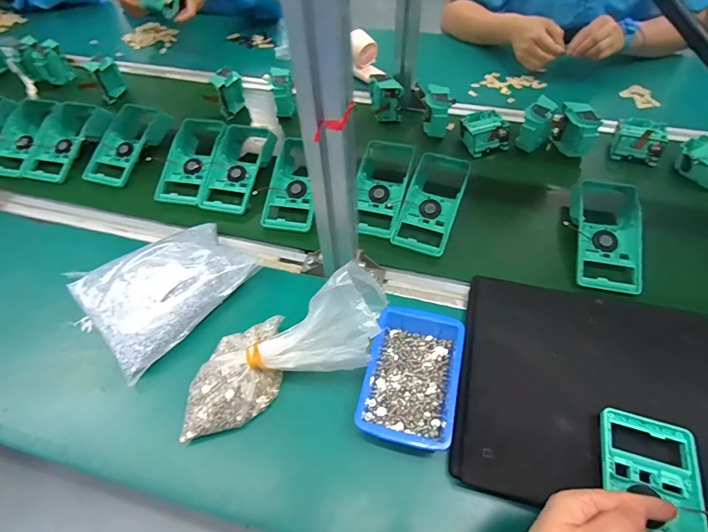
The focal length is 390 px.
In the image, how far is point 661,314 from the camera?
0.49 meters

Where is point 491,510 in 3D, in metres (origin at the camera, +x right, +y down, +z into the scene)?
(0.140, 0.249, 0.402)

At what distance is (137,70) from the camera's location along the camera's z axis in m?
0.88

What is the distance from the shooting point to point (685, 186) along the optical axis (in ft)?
2.17

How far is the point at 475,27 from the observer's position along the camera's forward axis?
0.88 meters

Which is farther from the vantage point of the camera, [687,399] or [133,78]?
[133,78]

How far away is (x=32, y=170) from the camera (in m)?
0.71

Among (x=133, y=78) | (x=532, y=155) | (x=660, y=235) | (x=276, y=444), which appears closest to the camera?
(x=276, y=444)

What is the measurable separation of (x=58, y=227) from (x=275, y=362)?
480 millimetres

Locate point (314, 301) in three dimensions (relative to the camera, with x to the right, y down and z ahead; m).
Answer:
(-0.042, 0.038, 0.423)

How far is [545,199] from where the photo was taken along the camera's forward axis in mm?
672

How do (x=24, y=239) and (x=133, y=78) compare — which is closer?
(x=24, y=239)

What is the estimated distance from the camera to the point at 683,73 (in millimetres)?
872

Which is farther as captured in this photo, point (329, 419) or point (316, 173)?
point (329, 419)

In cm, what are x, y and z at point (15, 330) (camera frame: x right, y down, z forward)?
(-45.6, 8.7, 53.2)

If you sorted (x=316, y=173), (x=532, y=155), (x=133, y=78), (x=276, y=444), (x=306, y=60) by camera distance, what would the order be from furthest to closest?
(x=133, y=78) > (x=532, y=155) > (x=276, y=444) > (x=316, y=173) > (x=306, y=60)

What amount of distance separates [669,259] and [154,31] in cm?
122.3

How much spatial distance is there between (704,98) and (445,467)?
0.99 m

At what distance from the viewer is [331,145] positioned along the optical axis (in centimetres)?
37.0

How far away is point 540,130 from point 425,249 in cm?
30.8

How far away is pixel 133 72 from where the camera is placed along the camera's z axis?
875 millimetres

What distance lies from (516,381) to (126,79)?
3.230 feet

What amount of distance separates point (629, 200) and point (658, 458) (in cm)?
37.5
